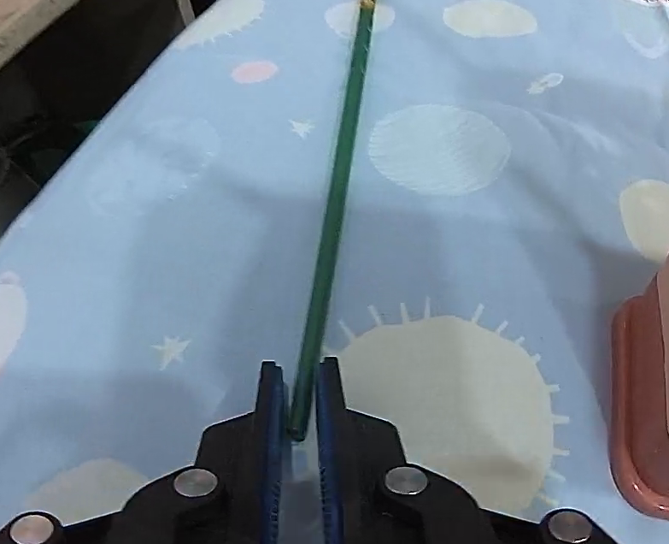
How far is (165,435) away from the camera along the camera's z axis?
122 millimetres

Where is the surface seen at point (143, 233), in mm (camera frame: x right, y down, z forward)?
(-61, -12, 163)

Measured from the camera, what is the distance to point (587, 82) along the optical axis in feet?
0.621

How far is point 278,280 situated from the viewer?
146 millimetres

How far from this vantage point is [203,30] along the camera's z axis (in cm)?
24.6

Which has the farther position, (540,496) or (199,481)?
(540,496)

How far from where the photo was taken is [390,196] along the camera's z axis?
0.161 meters

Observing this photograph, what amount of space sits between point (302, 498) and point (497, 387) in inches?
2.06

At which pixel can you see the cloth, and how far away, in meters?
(171, 221), 0.164 meters

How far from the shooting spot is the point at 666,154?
161mm

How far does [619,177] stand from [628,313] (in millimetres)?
55

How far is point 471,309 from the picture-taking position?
13.5 cm

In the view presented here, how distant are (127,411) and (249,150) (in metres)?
0.098

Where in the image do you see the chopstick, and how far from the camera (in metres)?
(342, 179), 0.167 metres

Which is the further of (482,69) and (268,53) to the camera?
(268,53)

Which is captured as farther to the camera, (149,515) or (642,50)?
(642,50)

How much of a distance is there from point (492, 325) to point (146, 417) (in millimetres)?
91

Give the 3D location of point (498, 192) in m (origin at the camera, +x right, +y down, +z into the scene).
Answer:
(0.051, -0.024, 0.158)

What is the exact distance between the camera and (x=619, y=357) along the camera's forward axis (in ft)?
0.394
